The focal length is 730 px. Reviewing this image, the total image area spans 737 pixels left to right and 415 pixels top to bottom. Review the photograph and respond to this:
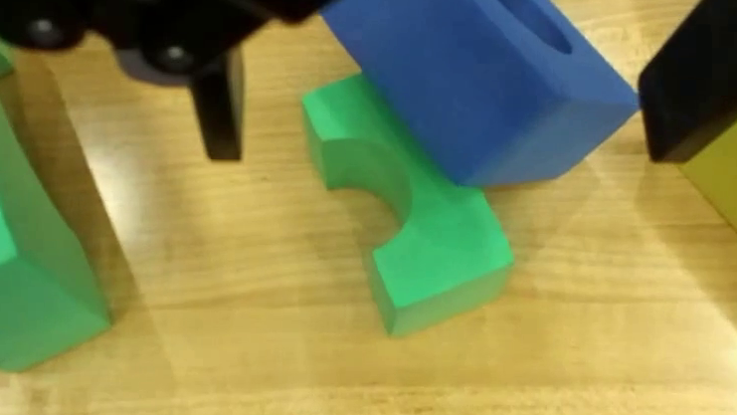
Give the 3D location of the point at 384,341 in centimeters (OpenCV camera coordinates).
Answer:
(0.5, 5.0, 27.4)

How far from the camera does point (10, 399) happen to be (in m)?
0.257

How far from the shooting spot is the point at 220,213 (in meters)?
0.291

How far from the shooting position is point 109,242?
0.928 feet

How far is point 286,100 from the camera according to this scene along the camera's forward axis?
313 millimetres

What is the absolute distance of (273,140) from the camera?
0.305m

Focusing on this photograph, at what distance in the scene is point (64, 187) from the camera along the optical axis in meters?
0.292

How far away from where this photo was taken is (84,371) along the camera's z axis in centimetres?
26.1

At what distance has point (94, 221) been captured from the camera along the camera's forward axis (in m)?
0.286

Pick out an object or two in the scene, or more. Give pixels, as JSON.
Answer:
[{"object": "wooden tabletop", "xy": [242, 395]}, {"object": "hollowed blue block", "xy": [462, 71]}]

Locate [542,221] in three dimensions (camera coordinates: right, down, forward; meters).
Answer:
(0.068, 0.006, 0.299)
